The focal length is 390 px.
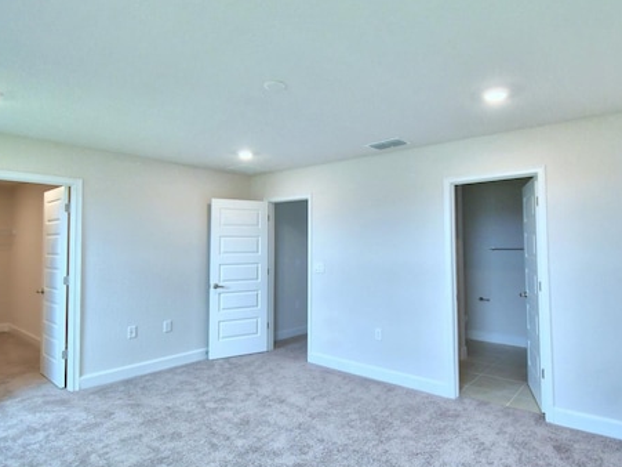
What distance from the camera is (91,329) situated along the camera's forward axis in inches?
168

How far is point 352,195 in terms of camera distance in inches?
180

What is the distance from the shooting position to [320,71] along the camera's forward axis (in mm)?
2263

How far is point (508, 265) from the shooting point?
5730mm

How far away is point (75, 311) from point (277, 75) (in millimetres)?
3366

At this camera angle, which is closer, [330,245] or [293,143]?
[293,143]

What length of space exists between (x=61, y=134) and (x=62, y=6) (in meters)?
2.39

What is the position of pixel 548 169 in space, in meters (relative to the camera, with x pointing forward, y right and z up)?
(3.12, 2.02, 0.55)

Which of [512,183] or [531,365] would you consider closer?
[531,365]

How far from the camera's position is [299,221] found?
655 cm

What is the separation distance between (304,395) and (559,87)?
3359 millimetres

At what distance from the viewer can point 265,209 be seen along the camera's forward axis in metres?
5.51

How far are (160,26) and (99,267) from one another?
10.6 ft

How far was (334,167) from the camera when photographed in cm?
473

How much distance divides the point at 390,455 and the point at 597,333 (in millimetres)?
1852

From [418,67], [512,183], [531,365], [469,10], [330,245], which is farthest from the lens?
[512,183]

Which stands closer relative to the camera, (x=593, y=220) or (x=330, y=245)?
(x=593, y=220)

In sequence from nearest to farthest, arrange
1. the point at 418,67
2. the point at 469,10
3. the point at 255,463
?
the point at 469,10 → the point at 418,67 → the point at 255,463

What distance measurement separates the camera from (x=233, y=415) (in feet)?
11.2

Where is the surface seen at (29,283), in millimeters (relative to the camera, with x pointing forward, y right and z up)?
(6428, -4400, -784)

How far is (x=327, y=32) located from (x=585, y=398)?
10.7ft

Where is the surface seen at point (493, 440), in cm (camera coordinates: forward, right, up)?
(284, 138, -155)

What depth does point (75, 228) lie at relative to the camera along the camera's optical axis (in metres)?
4.19
